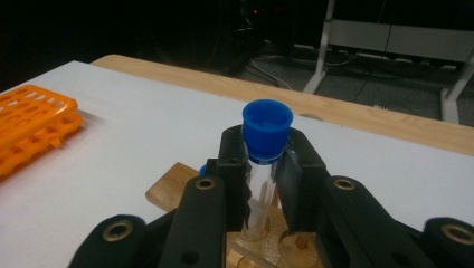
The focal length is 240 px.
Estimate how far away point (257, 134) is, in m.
0.066
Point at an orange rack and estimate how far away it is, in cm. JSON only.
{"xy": [40, 117], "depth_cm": 31.0}
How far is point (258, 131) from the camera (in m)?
0.065
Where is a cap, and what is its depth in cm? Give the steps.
Location: (267, 114)
Edges: (267, 99), (267, 161)
Size in the image = 161 - 99 = 62 px
Real size ≈ 1.9 cm
Distance from the camera = focal length · real size / size in the image = 240 · 1.9 / 62 = 7.4 cm
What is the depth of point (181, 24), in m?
1.453
